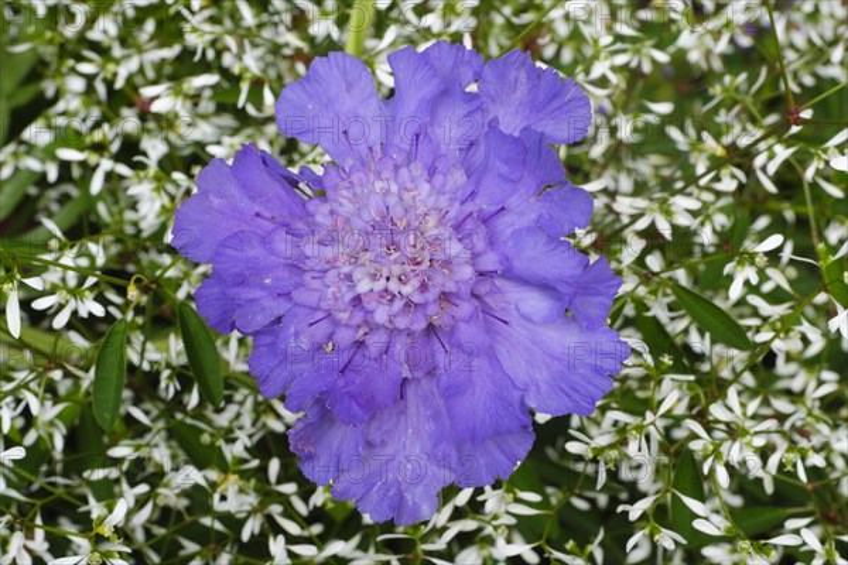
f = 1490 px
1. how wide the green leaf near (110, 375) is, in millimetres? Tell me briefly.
The green leaf near (110, 375) measures 5 millimetres across.
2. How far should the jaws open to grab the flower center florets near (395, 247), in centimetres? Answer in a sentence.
The estimated width of the flower center florets near (395, 247) is 2.2 centimetres.
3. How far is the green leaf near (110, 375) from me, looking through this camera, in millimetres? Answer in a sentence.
The z-distance from the camera to the green leaf near (110, 375) is 221 millimetres.
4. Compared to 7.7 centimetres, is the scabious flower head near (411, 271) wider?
No.
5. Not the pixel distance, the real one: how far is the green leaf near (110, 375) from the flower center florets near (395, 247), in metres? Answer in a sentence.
The green leaf near (110, 375) and the flower center florets near (395, 247) sit about 0.053 metres from each other.
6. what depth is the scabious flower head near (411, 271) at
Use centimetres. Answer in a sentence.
The distance from the camera to the scabious flower head near (411, 271) is 19.4 centimetres.
